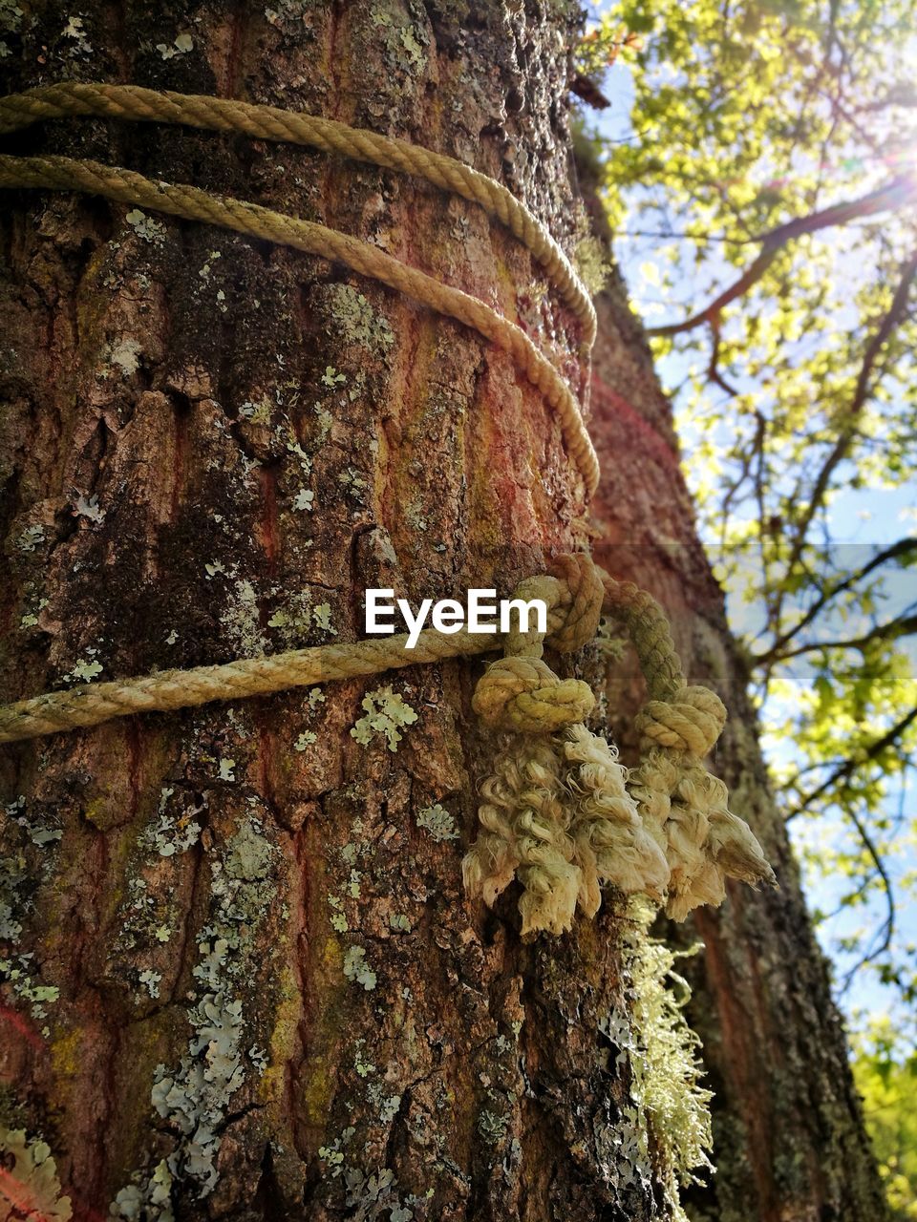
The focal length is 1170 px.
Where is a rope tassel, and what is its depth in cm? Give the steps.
Position in the image: (587, 786)
Edge pixels: (562, 558), (624, 893)
Span in the image = sqrt((624 - 562)**2 + (893 - 558)**2) = 341 px
Real span ~ 14.2 cm
Distance from the camera = focal length * real span / span in the image = 1170 * 14.2 / 341 = 48.7 cm
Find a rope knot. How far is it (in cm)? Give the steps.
Position in the image: (529, 697)
Edge pixels: (475, 689), (593, 704)
Span in the image = sqrt((593 - 475)**2 + (704 - 689)**2) = 119 px
Real span ~ 4.9 cm
Distance from the camera = focal length * real span / span in the image = 1170 * 4.9 / 119 = 48.2 cm
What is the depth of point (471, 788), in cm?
49.2
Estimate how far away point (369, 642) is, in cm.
47.8
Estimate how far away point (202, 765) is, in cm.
46.0
